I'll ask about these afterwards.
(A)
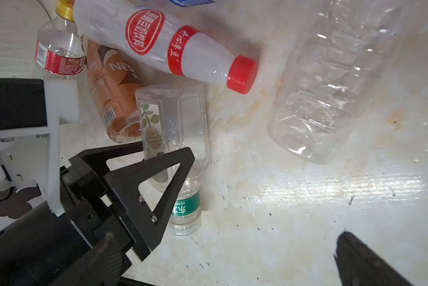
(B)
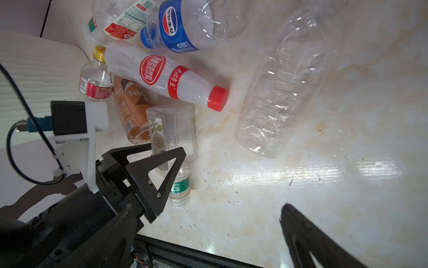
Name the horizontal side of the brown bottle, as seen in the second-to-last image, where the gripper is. right
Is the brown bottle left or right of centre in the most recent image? left
